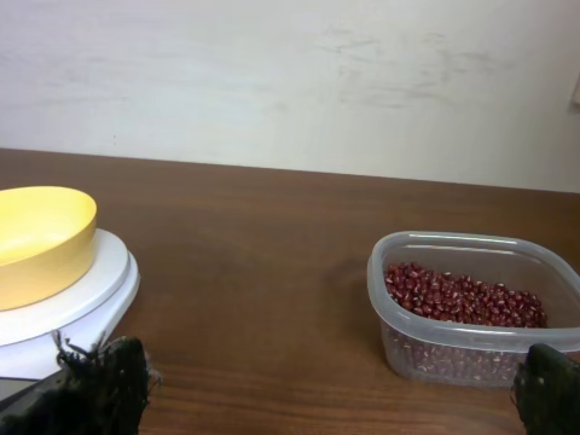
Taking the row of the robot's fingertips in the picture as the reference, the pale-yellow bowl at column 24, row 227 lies above it.
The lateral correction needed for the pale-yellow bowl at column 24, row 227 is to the left.
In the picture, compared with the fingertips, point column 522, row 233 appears higher.
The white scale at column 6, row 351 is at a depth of 0.26 m.
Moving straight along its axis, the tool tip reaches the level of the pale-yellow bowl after 0.22 m.
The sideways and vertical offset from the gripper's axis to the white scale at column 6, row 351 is 0.22 m left and 0.12 m down.
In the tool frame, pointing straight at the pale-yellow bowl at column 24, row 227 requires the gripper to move down.
